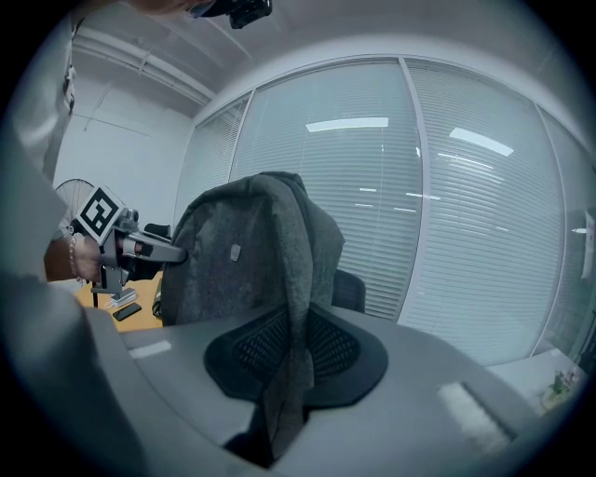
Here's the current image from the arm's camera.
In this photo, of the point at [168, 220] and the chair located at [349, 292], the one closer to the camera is the chair located at [349, 292].
